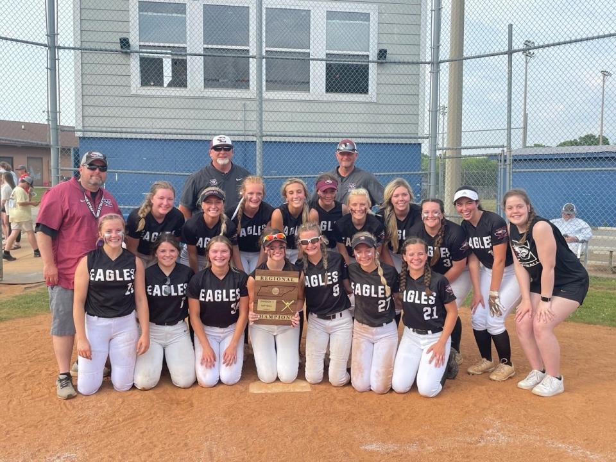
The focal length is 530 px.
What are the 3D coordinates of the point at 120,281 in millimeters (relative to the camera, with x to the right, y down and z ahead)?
(-1438, 386, 4059)

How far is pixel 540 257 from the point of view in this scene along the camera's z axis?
398 cm

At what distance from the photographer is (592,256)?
10352mm

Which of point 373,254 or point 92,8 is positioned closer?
point 373,254

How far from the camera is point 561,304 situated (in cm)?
405

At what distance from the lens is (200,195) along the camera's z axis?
4.61 metres

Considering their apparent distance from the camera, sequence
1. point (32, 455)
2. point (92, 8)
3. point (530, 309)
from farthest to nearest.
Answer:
1. point (92, 8)
2. point (530, 309)
3. point (32, 455)

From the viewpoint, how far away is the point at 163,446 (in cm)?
325

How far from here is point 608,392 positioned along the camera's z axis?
415cm

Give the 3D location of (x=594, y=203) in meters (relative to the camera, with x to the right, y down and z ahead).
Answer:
(6.99, -0.68, 12.93)

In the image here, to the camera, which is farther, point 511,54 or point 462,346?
point 511,54

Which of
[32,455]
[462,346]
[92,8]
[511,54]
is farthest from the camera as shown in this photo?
[92,8]

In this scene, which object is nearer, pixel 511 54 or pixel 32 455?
pixel 32 455

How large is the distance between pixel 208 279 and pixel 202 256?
54 centimetres

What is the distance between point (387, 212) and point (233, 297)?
1549mm

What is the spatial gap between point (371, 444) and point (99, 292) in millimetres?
2298

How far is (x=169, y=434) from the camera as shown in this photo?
134 inches

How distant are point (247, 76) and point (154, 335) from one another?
20.6 feet

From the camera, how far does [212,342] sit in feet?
14.5

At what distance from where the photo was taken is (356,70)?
31.4 ft

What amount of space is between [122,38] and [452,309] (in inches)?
292

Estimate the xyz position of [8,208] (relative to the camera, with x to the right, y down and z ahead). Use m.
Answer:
(-5.98, -0.45, 10.57)

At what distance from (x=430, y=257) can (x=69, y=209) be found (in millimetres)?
2948
